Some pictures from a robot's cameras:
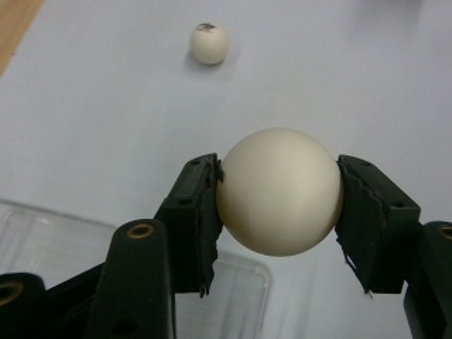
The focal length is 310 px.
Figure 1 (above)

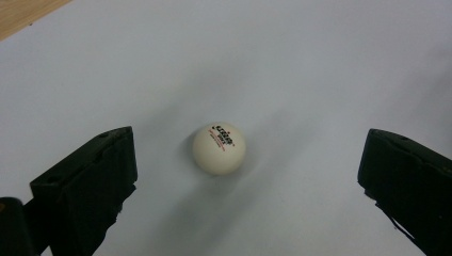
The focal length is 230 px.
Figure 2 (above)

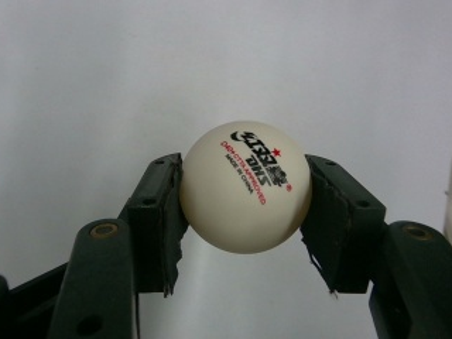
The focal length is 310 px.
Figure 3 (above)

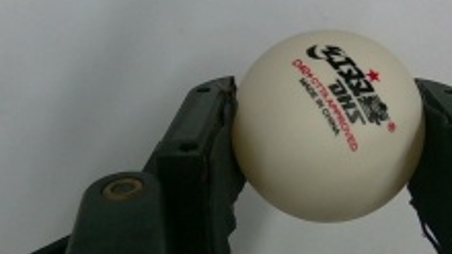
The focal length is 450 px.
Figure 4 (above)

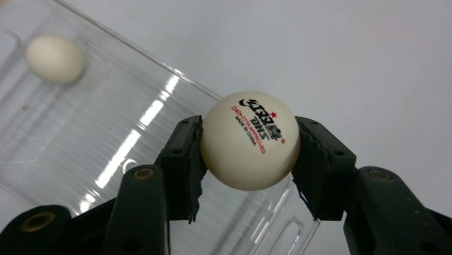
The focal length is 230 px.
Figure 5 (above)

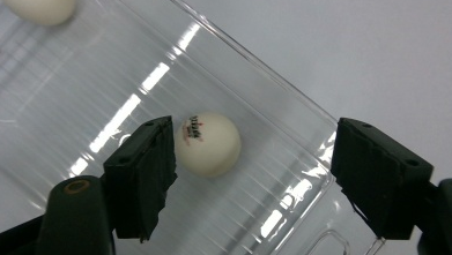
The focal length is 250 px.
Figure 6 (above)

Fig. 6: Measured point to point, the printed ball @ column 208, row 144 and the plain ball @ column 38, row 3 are 137mm apart.
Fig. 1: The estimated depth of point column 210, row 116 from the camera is 310mm.
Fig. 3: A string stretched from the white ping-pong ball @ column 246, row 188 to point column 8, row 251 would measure 149mm.
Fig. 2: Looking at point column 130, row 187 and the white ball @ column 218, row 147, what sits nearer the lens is point column 130, row 187.
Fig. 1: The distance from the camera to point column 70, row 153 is 312mm.
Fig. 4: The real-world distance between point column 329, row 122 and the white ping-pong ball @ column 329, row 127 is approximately 1mm.
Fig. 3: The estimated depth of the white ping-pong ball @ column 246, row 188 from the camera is 69mm.
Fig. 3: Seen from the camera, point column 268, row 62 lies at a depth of 185mm.
